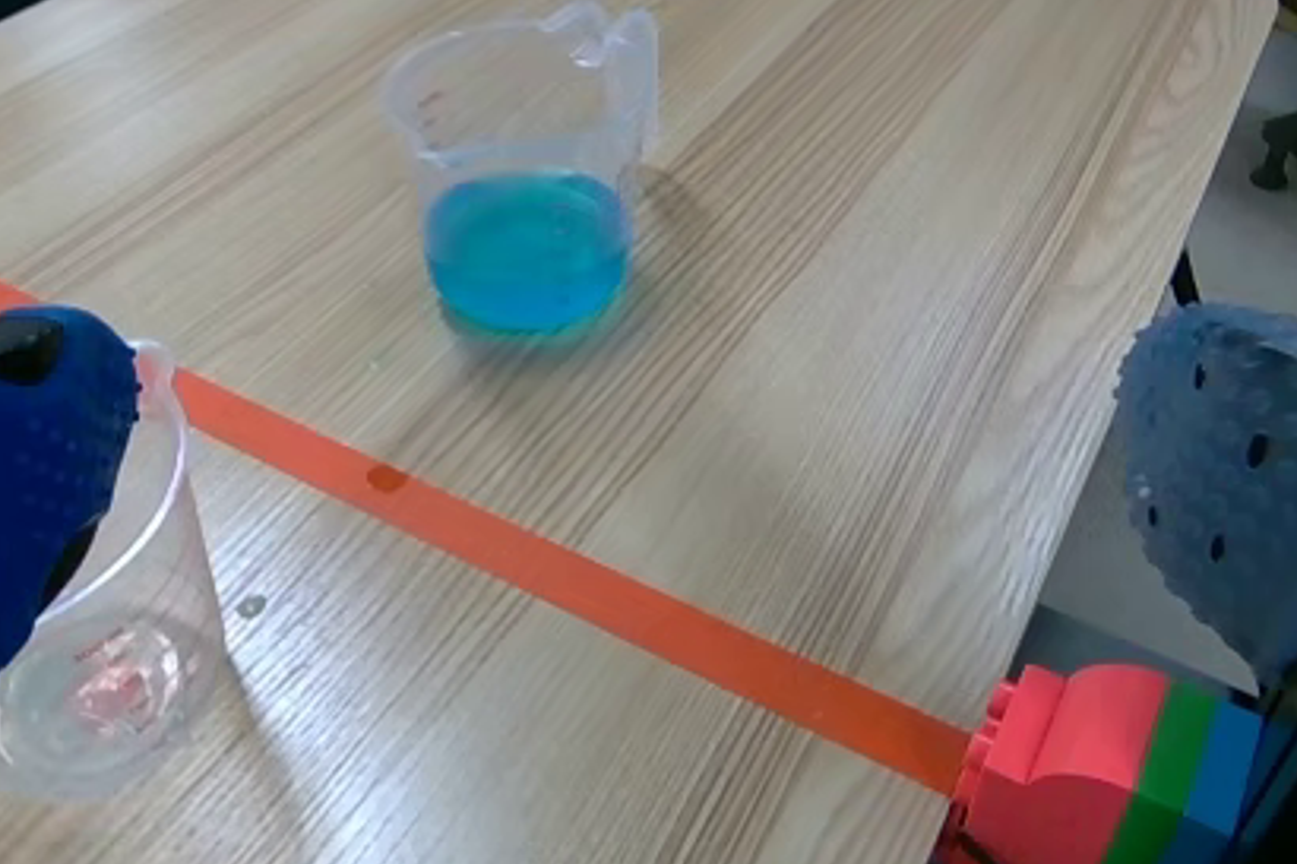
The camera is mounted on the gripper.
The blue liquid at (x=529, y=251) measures 71 millimeters across.
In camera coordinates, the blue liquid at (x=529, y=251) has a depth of 428 millimeters.
